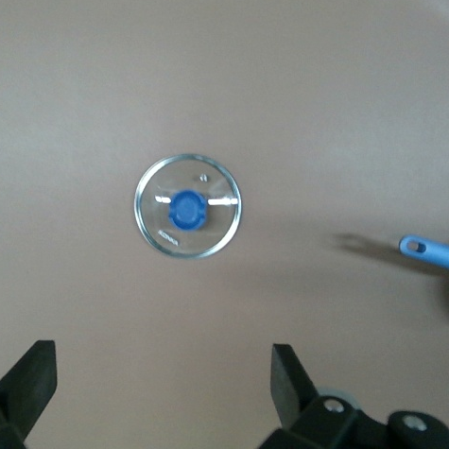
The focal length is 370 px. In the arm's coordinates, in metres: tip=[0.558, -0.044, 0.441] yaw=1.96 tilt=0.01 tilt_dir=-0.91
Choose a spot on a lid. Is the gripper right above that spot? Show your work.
Lid: pixel (189, 207)
Spot straight below the gripper: (183, 239)
Error right in the picture ≈ 0.011 m
Error up in the picture ≈ 0.056 m
Picture right, in the arm's axes = (cos(yaw), sin(yaw)) = (cos(1.96), sin(1.96)) = (-0.379, 0.925)
Picture up, in the arm's axes = (-sin(yaw), cos(yaw)) = (-0.925, -0.379)
Move = error right · picture right + error up · picture up = 0.011 · (-0.379, 0.925) + 0.056 · (-0.925, -0.379) = (-0.056, -0.011) m
New position = tip + move = (0.558, -0.044) + (-0.056, -0.011) = (0.502, -0.055) m
Distance to move = √((-0.056)² + (-0.011)²) = 0.057 m
Lined up (within 0.02 m)? 0.057 ≥ 0.02, so no
